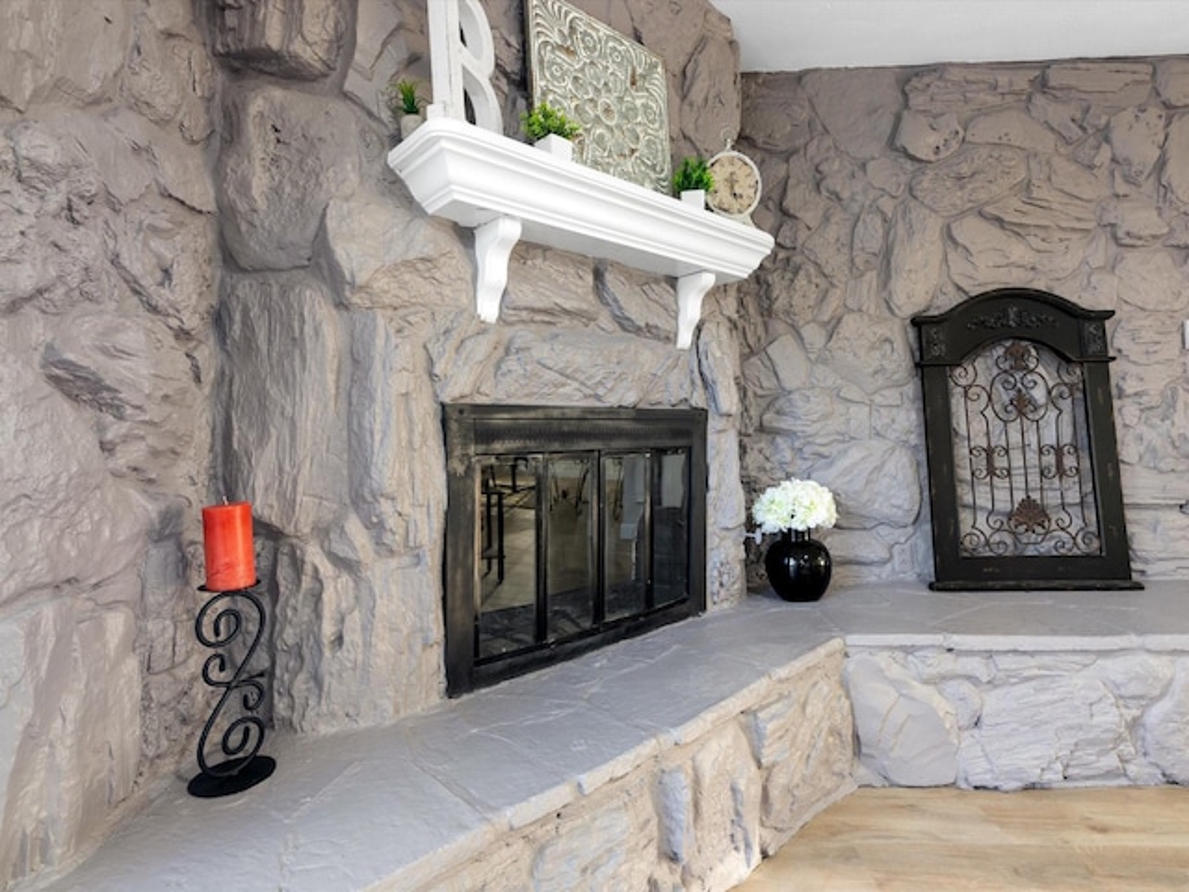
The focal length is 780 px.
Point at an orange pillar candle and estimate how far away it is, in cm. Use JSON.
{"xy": [229, 547], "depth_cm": 141.3}
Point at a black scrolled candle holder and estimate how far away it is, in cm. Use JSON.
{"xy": [231, 684], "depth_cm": 143.4}
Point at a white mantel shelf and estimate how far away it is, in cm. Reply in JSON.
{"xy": [567, 214], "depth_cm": 173.7}
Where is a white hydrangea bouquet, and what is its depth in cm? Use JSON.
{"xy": [794, 506], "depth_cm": 244.8}
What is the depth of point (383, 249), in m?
1.610
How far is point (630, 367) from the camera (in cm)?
208.4
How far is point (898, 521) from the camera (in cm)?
269.9
